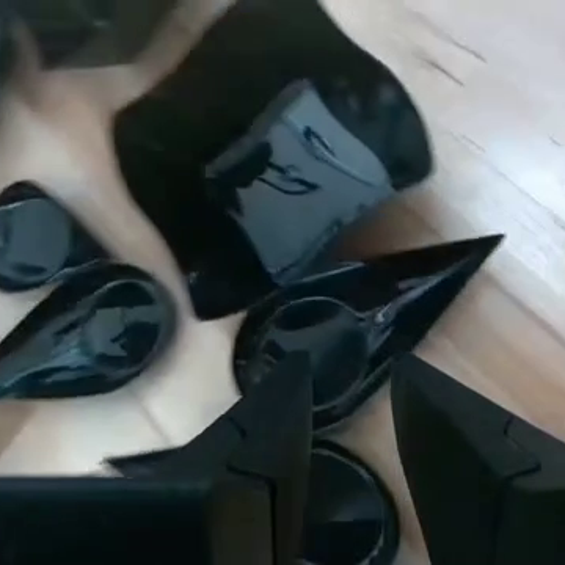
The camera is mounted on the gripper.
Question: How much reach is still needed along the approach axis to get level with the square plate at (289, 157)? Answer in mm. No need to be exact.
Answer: 93 mm

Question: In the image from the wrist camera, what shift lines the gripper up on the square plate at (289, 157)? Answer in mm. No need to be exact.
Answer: left by 15 mm and up by 33 mm

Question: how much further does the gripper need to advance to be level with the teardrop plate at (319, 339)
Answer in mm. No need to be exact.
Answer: 54 mm

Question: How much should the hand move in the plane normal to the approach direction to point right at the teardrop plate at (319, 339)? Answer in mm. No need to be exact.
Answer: left by 5 mm and down by 20 mm

